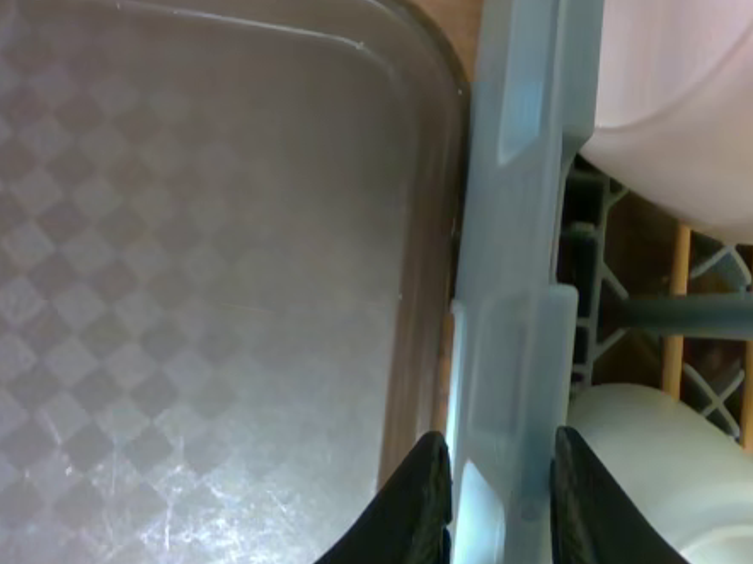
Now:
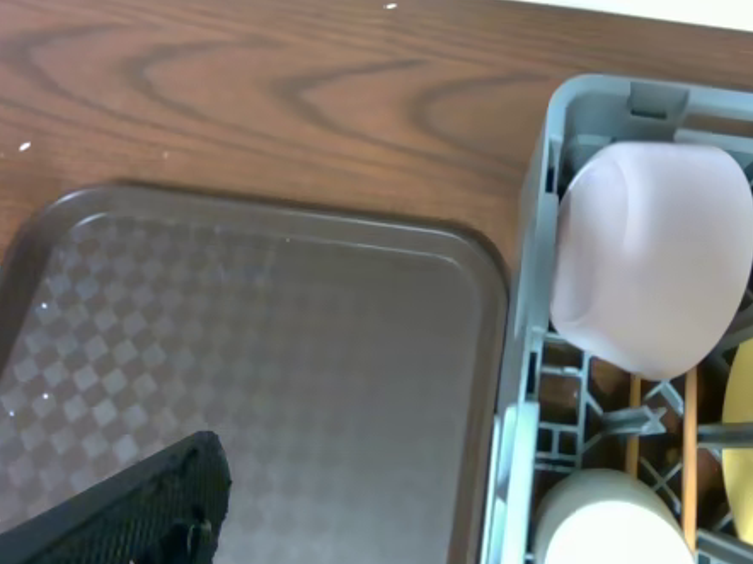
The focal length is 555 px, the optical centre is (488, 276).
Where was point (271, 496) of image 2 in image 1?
[57, 463]
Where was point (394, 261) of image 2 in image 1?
[257, 41]
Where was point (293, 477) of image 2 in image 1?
[97, 428]
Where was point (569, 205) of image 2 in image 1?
out of view
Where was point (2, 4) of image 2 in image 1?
out of view
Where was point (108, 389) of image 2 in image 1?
out of view
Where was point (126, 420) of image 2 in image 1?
out of view
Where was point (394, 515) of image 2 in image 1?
[286, 475]
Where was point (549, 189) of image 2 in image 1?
out of view
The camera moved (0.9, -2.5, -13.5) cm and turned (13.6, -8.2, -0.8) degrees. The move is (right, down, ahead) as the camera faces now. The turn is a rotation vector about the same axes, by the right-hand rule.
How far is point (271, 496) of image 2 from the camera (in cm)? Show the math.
Match in image 1: (57, 463)
Lens distortion: small
Without the rotation = (57, 463) rotated by (-13.6, 8.2, 0.8) degrees = (131, 592)
Parallax in x = 131 - 271 = -140 px
Pixels from centre = 131 - 488 = -357 px
Depth = (focal length · move right - pixels from centre · move ahead) / parallax = (555 · 0.9 - (-357) · (-13.5)) / (-140) = (499.5 - 4819.5) / (-140) = -4320 / (-140) = 30.9 cm
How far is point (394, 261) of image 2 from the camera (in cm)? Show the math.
Match in image 1: (257, 41)
Lens distortion: small
Without the rotation = (257, 41) rotated by (-13.6, 8.2, 0.8) degrees = (360, 189)
Parallax in y = 189 - 261 = -72 px
Pixels from centre = 189 - 276 = -87 px
Depth = (focal length · move down - pixels from centre · move ahead) / parallax = (555 · (-2.5) - (-87) · (-13.5)) / (-72) = (-1387.5 - 1174.5) / (-72) = -2562 / (-72) = 35.6 cm
